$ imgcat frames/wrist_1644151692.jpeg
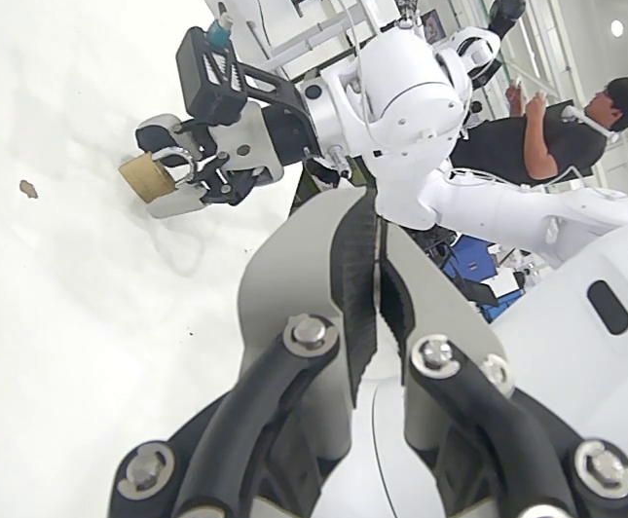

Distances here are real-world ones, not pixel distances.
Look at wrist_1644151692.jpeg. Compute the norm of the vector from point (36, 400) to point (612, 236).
about 20.2in
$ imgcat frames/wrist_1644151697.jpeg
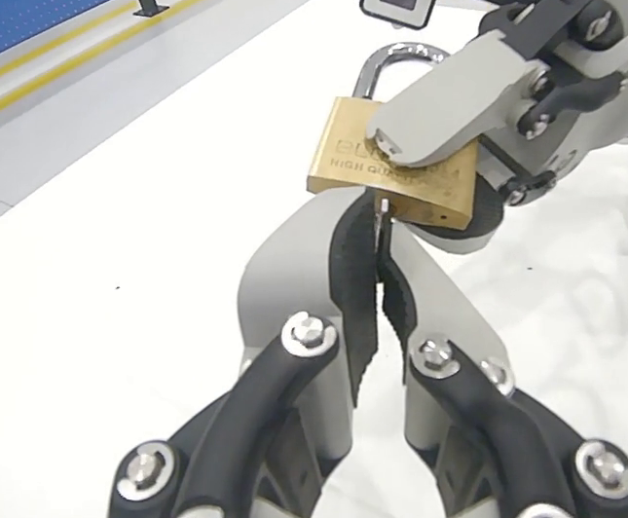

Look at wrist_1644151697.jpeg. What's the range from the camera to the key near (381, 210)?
about 4.9in
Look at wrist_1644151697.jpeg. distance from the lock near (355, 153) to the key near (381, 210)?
about 0.7in
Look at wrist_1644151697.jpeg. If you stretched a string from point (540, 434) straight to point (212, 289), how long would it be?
about 11.7in
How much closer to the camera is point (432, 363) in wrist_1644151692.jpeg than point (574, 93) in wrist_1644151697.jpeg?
1.5in
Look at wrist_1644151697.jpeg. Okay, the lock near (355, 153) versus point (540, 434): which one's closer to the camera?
point (540, 434)
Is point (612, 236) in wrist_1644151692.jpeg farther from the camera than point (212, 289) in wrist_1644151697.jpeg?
yes
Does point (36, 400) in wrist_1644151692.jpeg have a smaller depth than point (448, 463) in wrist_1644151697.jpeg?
no
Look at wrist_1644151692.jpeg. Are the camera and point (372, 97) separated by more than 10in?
yes
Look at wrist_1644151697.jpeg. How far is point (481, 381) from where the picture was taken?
about 3.2in
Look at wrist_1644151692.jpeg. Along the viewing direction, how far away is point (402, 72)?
about 15.0in
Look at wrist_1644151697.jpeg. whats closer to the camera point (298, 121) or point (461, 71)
point (461, 71)
